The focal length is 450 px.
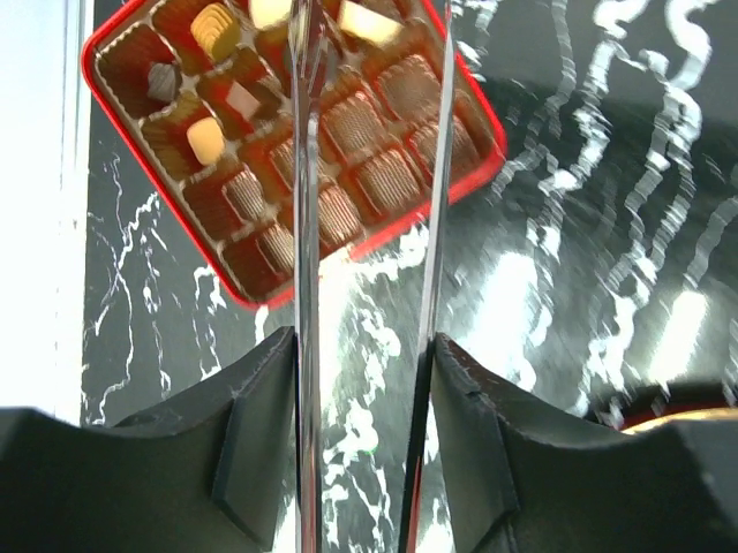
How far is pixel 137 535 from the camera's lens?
52mm

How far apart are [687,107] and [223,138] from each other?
0.28 m

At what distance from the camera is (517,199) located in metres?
0.29

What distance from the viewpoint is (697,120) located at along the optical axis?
0.27 meters

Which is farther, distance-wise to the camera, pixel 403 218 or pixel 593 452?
pixel 403 218

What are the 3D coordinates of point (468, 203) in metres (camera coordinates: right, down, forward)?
(0.065, -0.051, 0.298)

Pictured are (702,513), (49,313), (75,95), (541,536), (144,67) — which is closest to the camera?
(702,513)

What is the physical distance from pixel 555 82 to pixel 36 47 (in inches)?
13.80

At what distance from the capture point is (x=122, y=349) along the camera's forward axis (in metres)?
0.36

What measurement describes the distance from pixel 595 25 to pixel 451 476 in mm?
278

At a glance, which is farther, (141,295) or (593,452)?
(141,295)

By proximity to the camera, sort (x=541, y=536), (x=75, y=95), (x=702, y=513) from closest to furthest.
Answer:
(x=702, y=513) → (x=541, y=536) → (x=75, y=95)

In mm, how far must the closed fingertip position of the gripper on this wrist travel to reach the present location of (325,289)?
179

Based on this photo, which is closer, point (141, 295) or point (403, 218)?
point (403, 218)

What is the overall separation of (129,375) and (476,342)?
277 millimetres

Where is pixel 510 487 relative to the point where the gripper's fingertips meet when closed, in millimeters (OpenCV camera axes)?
(22, 11, -85)

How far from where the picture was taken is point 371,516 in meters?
0.36

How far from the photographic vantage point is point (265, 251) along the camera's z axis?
0.972ft

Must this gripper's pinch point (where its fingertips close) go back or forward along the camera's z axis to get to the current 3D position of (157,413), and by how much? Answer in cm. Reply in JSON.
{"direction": "back", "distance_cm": 7.3}

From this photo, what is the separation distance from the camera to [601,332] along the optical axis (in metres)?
0.31

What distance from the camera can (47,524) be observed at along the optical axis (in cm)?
3.8

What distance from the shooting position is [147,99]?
27.5cm

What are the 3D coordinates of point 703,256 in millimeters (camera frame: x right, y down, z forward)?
(215, -16, 287)

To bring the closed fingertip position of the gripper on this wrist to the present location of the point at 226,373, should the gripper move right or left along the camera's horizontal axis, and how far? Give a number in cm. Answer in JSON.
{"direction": "left", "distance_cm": 3.0}

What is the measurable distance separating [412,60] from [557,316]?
0.19 m

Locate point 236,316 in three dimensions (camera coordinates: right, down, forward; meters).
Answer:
(-0.101, 0.027, 0.339)

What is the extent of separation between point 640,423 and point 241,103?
0.34 m
